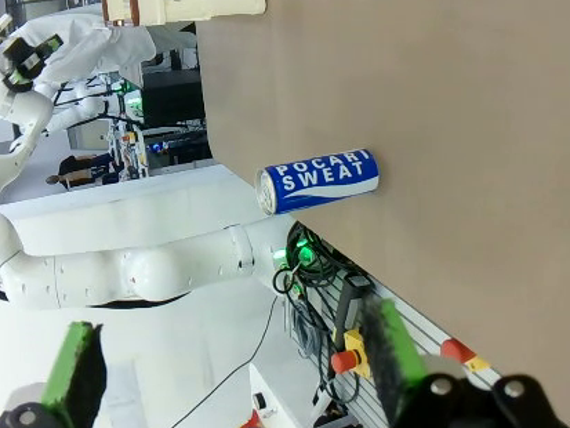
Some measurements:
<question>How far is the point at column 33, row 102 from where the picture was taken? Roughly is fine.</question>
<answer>40 inches.</answer>
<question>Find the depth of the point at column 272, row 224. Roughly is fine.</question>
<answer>42 inches.</answer>
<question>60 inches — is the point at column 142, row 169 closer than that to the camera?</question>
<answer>Nope.</answer>
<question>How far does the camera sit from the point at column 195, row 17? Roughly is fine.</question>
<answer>27 inches.</answer>
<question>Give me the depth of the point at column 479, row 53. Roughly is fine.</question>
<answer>15 inches.</answer>
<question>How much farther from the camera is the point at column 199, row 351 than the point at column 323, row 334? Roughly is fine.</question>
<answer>49 inches.</answer>
